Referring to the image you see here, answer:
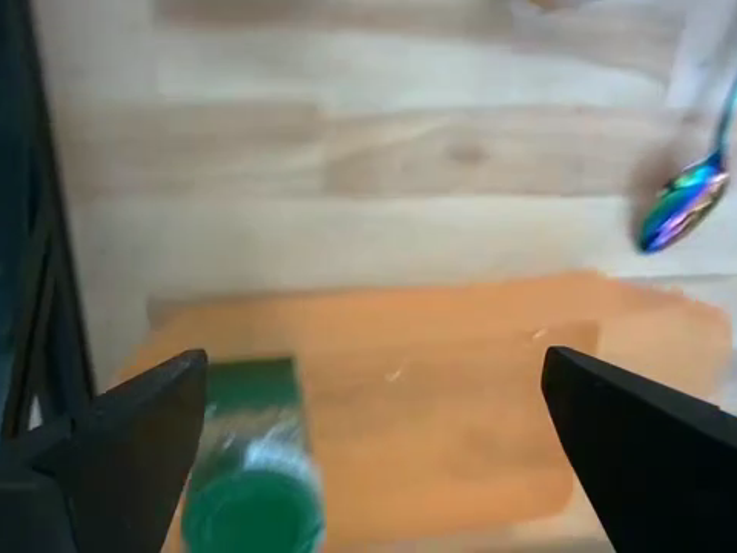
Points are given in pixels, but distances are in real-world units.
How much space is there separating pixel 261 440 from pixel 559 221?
0.599 ft

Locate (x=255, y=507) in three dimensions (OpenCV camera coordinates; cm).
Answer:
(-3.4, 7.0, 14.7)

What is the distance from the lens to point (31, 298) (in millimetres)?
171

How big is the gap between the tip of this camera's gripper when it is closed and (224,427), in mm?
82

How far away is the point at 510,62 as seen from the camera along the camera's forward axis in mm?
226

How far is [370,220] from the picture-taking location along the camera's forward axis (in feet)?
0.780

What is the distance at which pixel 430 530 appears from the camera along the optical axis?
12.29 inches

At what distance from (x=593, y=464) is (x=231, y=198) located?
0.583 ft

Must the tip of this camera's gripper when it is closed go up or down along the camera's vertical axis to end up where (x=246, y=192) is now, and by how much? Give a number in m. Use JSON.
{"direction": "up", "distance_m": 0.058}

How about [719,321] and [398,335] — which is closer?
[398,335]

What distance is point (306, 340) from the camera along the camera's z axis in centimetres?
25.1

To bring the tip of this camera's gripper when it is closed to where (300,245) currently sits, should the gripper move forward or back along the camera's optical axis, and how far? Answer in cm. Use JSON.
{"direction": "forward", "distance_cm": 12.5}

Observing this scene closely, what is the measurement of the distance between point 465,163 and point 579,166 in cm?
5.8

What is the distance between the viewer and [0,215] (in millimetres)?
164

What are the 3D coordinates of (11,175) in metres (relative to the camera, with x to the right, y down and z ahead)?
(-0.127, -0.036, 0.166)

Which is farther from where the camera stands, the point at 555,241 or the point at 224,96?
the point at 555,241

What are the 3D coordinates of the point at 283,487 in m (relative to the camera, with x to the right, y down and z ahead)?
(-0.026, 0.065, 0.150)

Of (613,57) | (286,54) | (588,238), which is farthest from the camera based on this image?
(588,238)

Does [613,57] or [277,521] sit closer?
[277,521]

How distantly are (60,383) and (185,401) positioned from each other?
0.498ft

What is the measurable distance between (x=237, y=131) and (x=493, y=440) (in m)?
0.223

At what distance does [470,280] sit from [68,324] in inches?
7.43

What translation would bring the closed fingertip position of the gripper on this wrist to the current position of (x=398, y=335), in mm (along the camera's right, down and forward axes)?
(13, 11, 151)

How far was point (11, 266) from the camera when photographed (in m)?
0.164

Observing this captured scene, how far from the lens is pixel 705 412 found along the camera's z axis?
0.255ft

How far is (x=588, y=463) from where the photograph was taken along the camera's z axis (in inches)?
3.71

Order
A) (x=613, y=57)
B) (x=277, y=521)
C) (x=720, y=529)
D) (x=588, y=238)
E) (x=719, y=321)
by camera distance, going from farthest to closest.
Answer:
(x=719, y=321)
(x=588, y=238)
(x=613, y=57)
(x=277, y=521)
(x=720, y=529)
